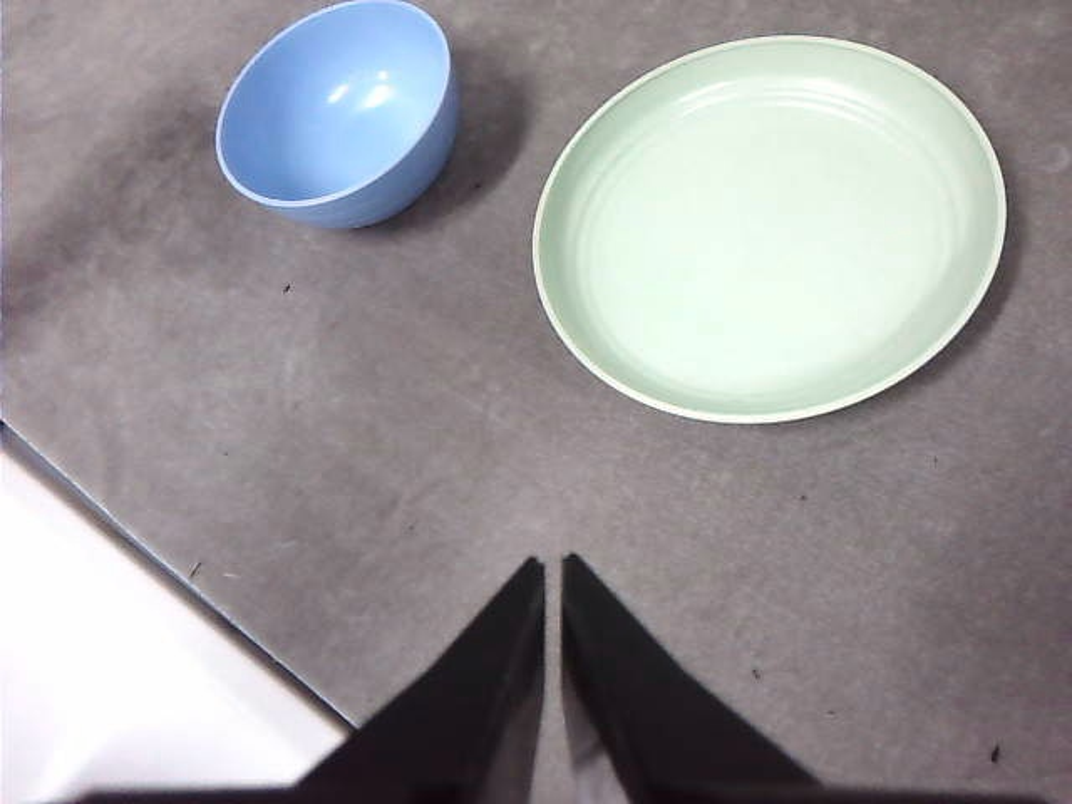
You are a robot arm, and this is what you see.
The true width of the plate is twenty centimetres.
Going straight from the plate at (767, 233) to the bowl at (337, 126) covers twenty-six centimetres.
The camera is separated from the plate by thirty-five centimetres.
